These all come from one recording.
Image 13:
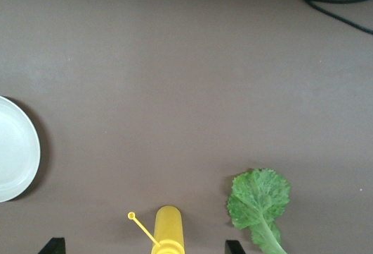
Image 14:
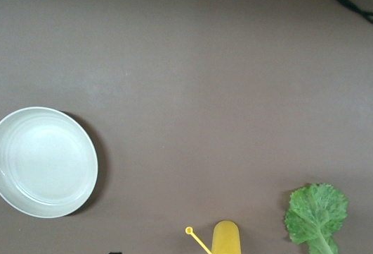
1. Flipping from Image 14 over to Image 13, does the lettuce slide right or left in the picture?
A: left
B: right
A
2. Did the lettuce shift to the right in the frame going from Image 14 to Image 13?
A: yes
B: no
B
